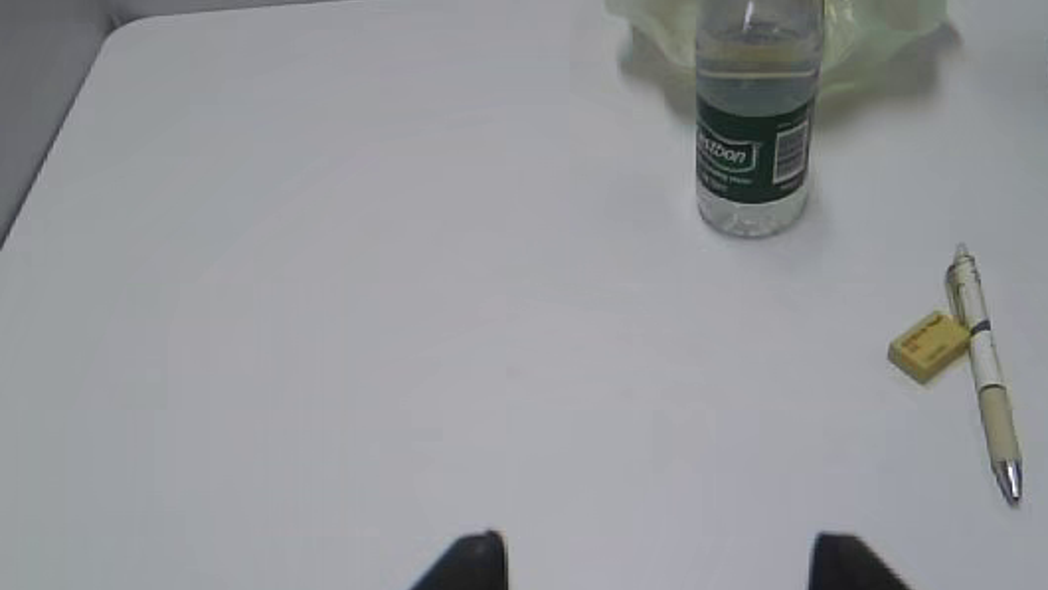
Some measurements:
Q1. Should a centred tool travel away from or towards the right side of the frame to grab the eraser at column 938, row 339? Answer in JSON.
A1. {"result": "towards"}

Q2. If a finger tracing straight across the picture must touch the bottle at column 758, row 40 before the eraser, does it start from the right or left? Answer in JSON.
A2. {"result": "left"}

Q3. Using the usual image convention with the origin at the top-left corner, which has a smaller row index: the eraser or the bottle at column 758, row 40? Answer in JSON.
A3. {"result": "the bottle"}

